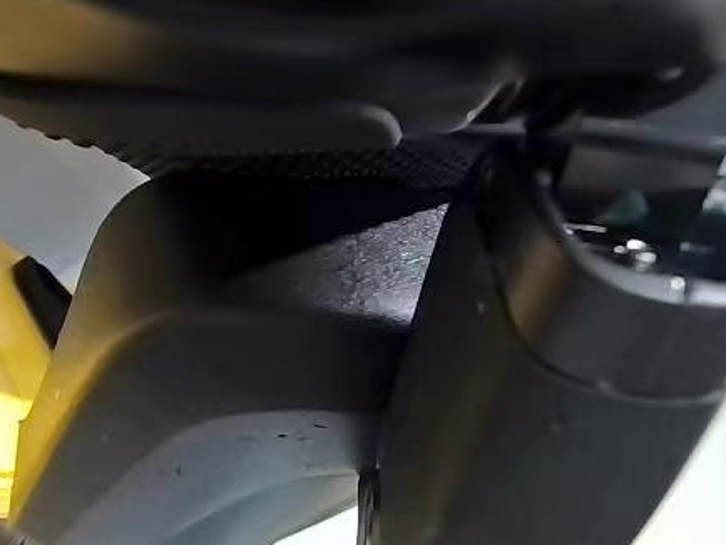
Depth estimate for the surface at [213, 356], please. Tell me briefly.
8.4 cm, roughly.
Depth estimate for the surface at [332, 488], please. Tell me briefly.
12.3 cm, roughly.
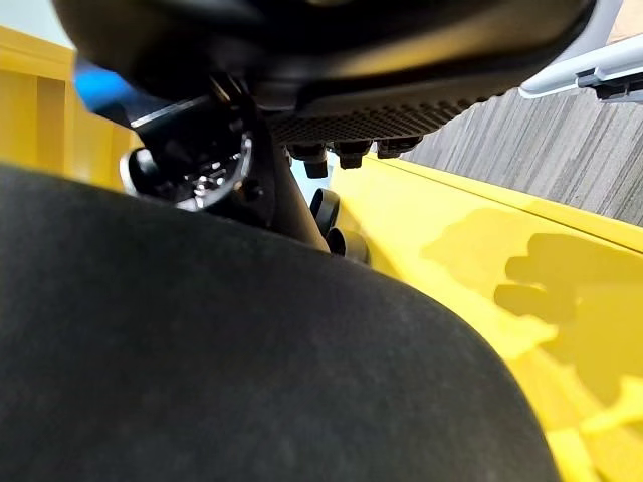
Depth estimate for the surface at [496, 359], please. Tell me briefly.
6.2 cm, roughly.
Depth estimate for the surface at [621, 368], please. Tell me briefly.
11.9 cm, roughly.
